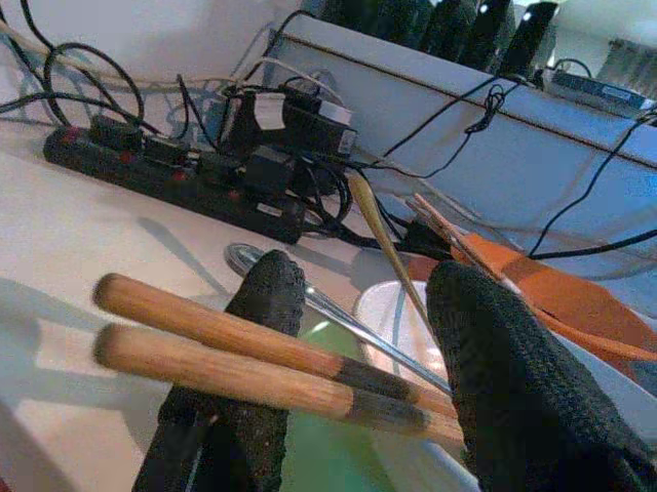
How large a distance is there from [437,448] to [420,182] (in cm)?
51.4

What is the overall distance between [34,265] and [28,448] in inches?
4.76

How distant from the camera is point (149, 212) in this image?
36.4 centimetres

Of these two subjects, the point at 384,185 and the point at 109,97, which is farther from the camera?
the point at 384,185

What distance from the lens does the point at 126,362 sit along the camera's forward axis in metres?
0.055

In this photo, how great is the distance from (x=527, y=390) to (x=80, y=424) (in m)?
0.171

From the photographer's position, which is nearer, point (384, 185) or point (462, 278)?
point (462, 278)

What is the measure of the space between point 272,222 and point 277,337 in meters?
0.339

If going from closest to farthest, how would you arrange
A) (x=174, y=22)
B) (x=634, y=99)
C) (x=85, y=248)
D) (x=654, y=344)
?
1. (x=85, y=248)
2. (x=654, y=344)
3. (x=634, y=99)
4. (x=174, y=22)

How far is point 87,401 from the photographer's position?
0.174 m

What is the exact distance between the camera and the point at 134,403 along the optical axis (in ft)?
0.593

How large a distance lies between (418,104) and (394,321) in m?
0.455

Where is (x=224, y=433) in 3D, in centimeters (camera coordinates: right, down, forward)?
(-1.5, 2.8, 6.1)

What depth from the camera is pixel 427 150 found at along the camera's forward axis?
583 mm

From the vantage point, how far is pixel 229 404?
6.3cm

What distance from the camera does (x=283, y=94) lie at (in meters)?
0.550

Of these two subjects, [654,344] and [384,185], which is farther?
[384,185]

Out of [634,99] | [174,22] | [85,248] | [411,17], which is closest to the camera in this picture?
[85,248]

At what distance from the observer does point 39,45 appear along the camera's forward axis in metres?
0.410

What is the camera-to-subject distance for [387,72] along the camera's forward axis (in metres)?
0.597

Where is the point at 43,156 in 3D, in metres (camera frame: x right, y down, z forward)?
(-0.266, -0.085, 0.385)

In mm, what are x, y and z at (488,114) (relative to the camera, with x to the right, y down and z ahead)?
(189, -157, 487)

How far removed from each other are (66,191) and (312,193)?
258 mm
